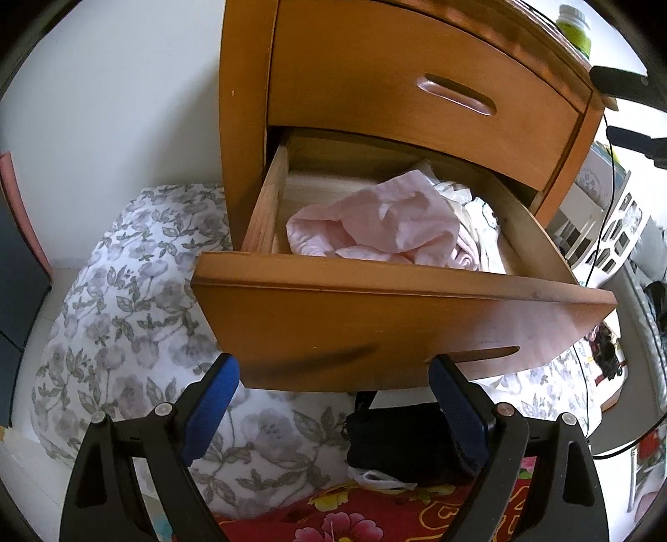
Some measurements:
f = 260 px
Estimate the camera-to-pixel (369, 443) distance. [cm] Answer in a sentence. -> The camera sees pixel (369, 443) at a depth of 20.6 cm.
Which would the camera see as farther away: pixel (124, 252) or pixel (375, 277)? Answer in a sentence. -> Comparing pixel (124, 252) with pixel (375, 277), the object at greater depth is pixel (124, 252).
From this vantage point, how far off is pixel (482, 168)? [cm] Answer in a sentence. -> The camera is separated from pixel (482, 168) by 35.5 cm.
